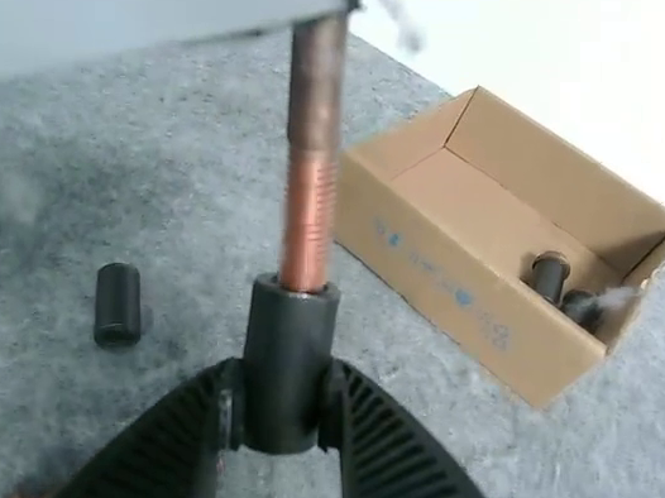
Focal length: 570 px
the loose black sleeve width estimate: 1.8 centimetres
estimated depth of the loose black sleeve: 23.4 centimetres
